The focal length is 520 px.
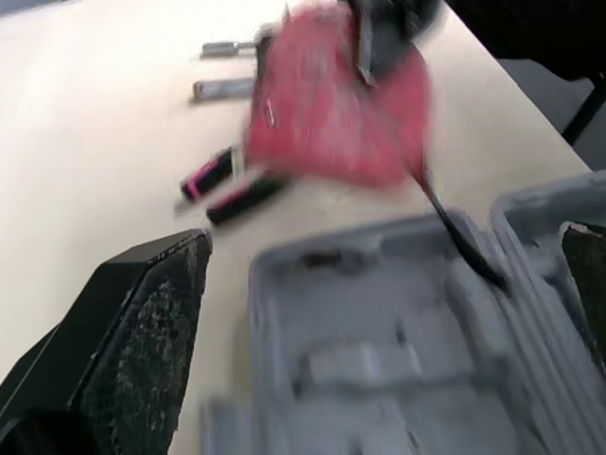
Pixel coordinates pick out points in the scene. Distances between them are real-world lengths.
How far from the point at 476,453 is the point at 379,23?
15.8 centimetres

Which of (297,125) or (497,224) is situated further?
(497,224)

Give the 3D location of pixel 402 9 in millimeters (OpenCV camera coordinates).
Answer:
(33, -73, 172)

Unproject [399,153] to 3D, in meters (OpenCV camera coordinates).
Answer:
(0.030, -0.023, 0.162)

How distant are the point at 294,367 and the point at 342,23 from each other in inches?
5.59

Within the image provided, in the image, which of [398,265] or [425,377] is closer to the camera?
[425,377]

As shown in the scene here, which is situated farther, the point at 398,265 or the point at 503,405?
the point at 398,265

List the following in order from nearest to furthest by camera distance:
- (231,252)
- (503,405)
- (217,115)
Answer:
(503,405), (231,252), (217,115)

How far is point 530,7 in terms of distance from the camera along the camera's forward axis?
0.76m

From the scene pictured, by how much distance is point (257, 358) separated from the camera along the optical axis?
0.767ft

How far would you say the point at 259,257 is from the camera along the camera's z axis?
27.1cm

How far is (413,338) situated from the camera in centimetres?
22.9

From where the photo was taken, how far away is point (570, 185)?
0.851 feet

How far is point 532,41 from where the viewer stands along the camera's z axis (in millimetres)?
795

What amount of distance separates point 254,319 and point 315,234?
5.5cm

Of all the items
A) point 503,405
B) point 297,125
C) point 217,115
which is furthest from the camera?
point 217,115

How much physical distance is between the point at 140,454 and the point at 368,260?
19.9 cm

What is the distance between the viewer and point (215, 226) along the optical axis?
0.31 m

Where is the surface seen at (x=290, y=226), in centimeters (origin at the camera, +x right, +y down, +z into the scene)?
(-0.7, -0.1, 29.8)

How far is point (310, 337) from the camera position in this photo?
239mm

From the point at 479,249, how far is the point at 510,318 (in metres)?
0.04

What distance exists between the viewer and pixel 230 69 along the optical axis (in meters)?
0.43

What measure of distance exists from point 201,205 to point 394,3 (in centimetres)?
19.4
